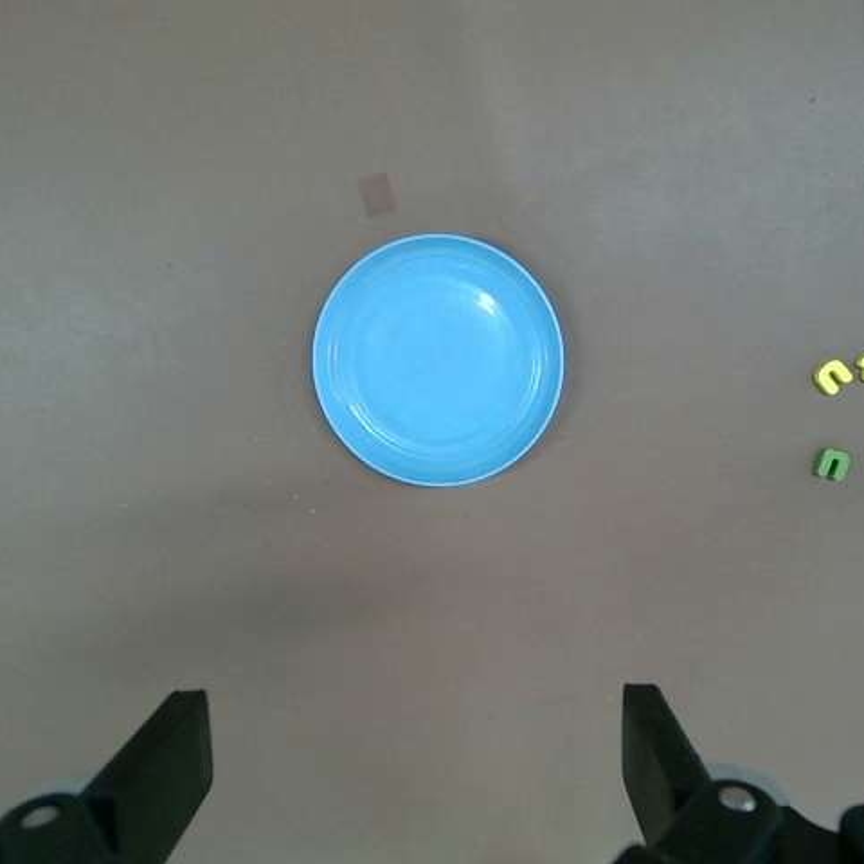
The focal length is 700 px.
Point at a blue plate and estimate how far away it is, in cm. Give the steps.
Position in the image: (438, 360)
Edge pixels: (312, 360), (564, 360)
Size in the image = 564 - 312 = 252 px
Actual size ~ 19.8 cm
Depth = focal length * actual size / size in the image = 700 * 19.8 / 252 = 55.0 cm
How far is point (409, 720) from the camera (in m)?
0.625
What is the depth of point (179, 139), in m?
0.542
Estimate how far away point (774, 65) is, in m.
0.528
